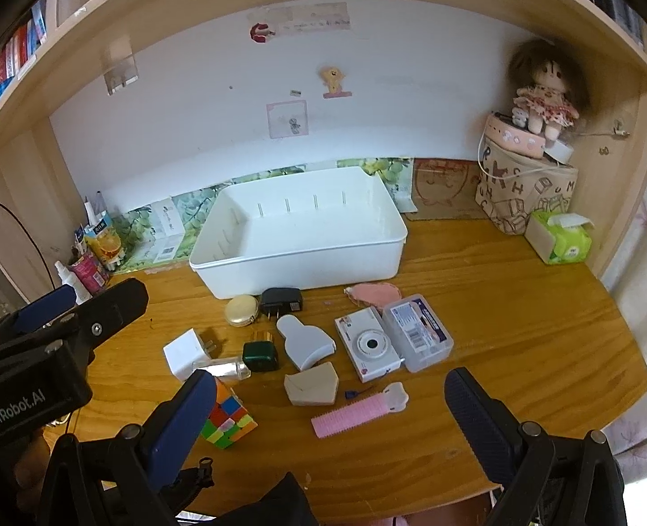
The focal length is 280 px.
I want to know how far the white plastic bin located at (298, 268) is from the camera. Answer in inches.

about 15.0 inches

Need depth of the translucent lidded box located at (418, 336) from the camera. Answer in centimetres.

about 30.3 centimetres

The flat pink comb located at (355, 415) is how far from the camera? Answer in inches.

about 10.0 inches

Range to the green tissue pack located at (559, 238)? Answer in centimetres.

about 36.4 centimetres

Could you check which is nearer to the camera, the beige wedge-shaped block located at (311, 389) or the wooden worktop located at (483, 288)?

the beige wedge-shaped block

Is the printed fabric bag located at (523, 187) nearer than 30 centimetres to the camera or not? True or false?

false

